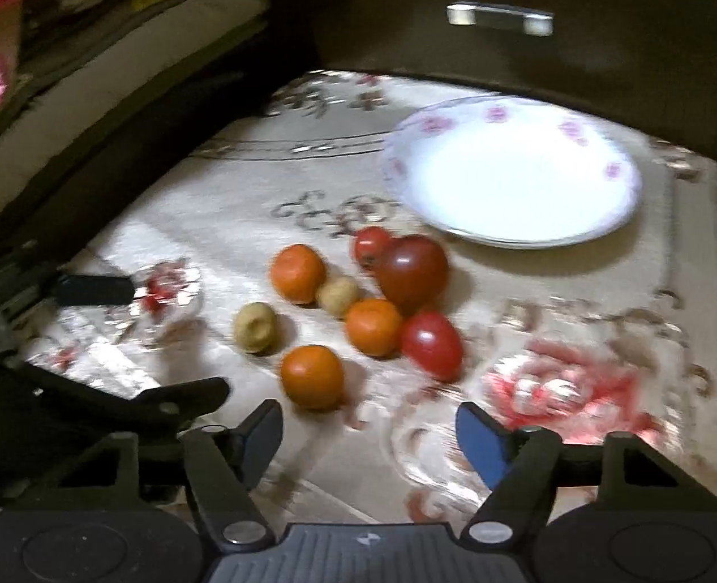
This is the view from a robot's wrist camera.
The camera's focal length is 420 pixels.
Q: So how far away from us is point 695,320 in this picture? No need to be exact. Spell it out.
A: nineteen centimetres
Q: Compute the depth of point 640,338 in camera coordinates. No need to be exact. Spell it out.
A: nineteen centimetres
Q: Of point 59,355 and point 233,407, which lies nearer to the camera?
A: point 233,407
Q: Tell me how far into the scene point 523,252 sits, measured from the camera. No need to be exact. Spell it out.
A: twenty-five centimetres
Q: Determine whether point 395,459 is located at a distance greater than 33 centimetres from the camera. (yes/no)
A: no
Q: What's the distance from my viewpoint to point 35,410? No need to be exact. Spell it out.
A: ten centimetres
